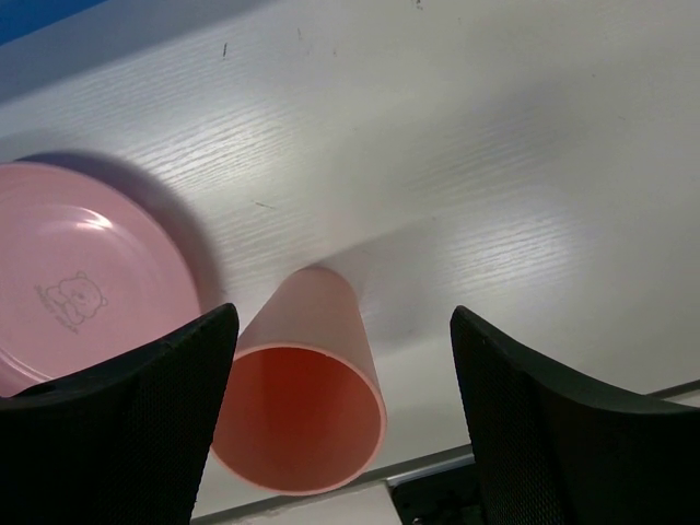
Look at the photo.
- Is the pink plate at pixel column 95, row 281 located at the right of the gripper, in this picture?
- Nope.
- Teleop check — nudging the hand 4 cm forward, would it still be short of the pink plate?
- Yep.
